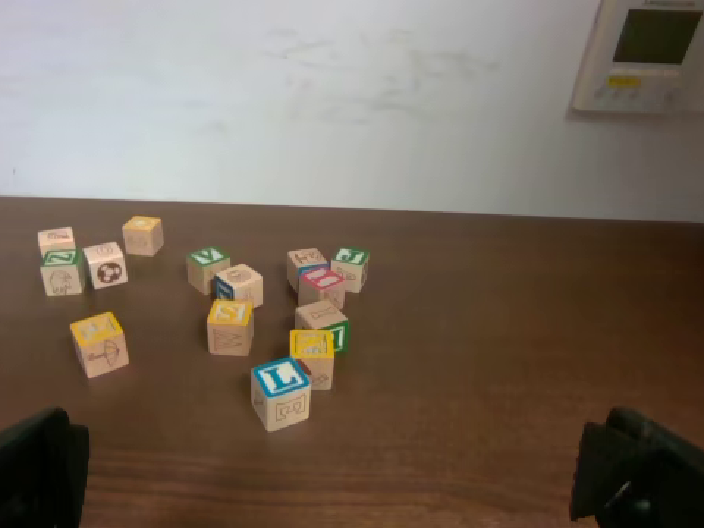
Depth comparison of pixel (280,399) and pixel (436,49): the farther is pixel (436,49).
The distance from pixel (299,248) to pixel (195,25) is 27.2 centimetres.
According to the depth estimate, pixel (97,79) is 52.2 centimetres from the camera.
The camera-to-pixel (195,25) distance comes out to 50.8 centimetres.
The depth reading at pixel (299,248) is 52.6 centimetres.
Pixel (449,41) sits 54.9 centimetres from the camera.
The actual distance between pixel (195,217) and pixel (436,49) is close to 34.4 centimetres.
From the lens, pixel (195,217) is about 57.0 centimetres away.
